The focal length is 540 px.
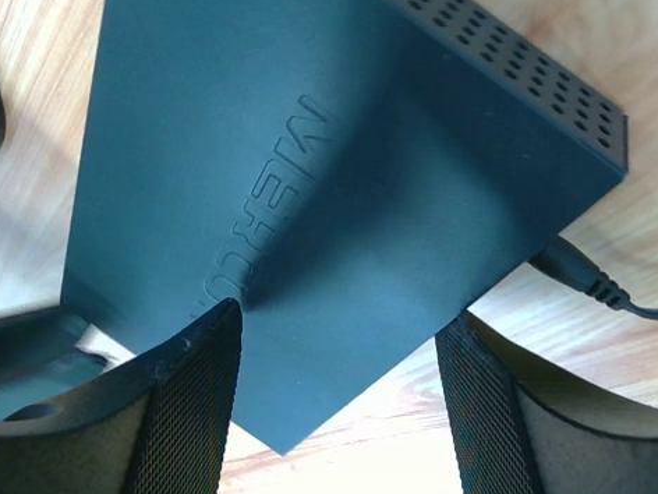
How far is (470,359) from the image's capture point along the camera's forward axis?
11.1 cm

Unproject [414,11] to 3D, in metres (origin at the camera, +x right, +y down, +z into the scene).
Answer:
(0.014, -0.038, 0.087)

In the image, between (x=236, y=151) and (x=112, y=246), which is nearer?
(x=236, y=151)

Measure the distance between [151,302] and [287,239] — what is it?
0.217ft

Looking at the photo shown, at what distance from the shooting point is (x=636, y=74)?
0.327ft

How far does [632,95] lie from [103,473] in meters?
0.11

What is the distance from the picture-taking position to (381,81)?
0.09 m

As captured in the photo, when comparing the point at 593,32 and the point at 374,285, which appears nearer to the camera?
the point at 593,32

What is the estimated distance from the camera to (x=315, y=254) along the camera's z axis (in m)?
0.13

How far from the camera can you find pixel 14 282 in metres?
0.26

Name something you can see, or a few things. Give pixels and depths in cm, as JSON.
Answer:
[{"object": "logo", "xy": [268, 204], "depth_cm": 12.3}, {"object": "switch", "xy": [321, 155], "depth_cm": 10.9}, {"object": "plug", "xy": [582, 274], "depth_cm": 12.0}]

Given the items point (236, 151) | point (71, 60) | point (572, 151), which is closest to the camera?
point (572, 151)

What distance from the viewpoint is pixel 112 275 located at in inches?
6.73

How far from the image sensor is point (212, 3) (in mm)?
98

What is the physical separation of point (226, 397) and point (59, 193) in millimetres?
115

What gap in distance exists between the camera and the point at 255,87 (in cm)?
10.5

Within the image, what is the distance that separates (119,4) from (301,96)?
0.136 feet

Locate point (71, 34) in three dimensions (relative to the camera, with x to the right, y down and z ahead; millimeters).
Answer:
(-71, -59, 149)
